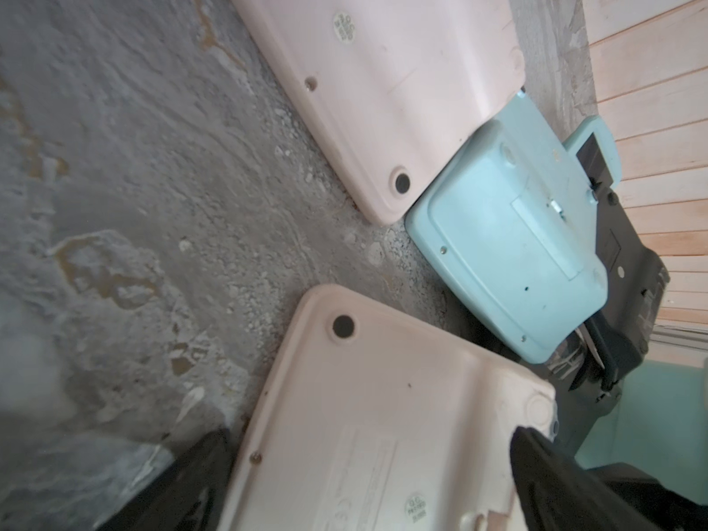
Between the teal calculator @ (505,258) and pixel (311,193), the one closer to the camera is pixel (311,193).
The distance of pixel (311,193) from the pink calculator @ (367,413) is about 78 mm.
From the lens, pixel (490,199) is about 137 mm away.
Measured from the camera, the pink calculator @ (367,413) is 105 mm away.
